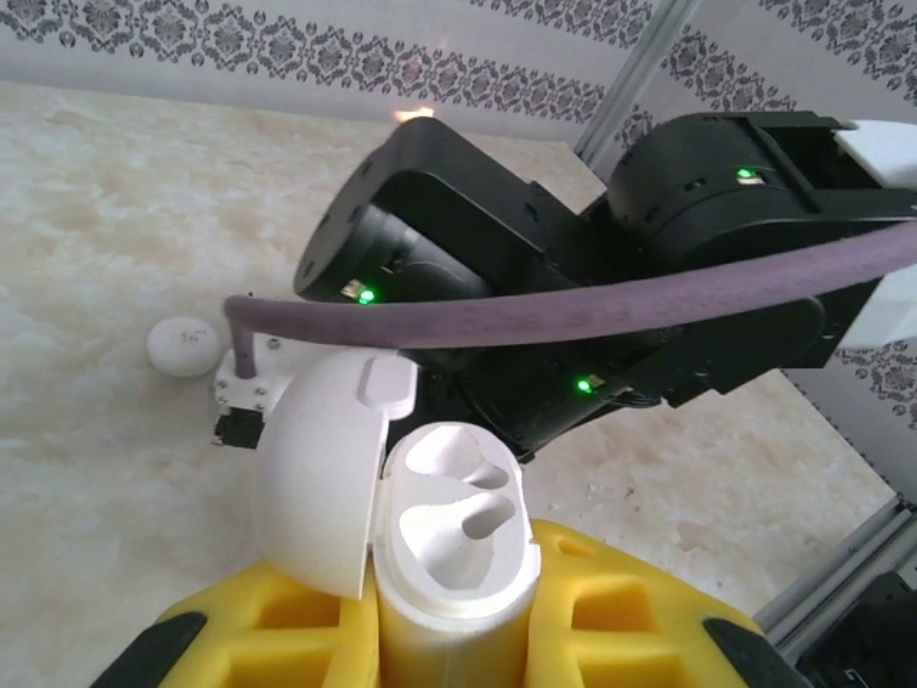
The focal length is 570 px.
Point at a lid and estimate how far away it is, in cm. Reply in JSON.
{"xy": [325, 430], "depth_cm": 6.7}
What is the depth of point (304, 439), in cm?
6.6
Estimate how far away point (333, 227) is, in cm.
18.2
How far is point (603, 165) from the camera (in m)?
1.012
